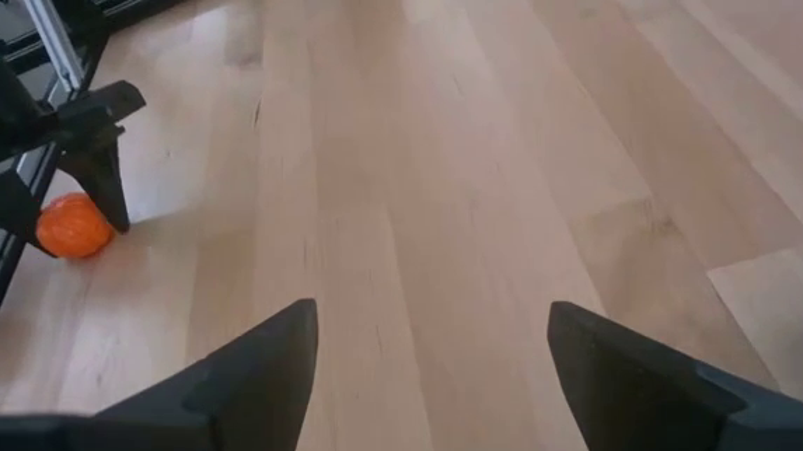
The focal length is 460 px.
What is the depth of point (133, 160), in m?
0.422
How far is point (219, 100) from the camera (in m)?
0.424
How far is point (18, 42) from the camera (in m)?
0.603
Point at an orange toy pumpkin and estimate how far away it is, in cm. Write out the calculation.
Location: (76, 231)
Edges: (51, 201), (89, 253)
Size in pixels = sqrt((89 - 51)^2 + (253 - 201)^2) = 64 px
Real size: about 4.7 cm
Distance from the camera = focal length * real size / size in pixels = 460 * 4.7 / 64 = 33.8 cm
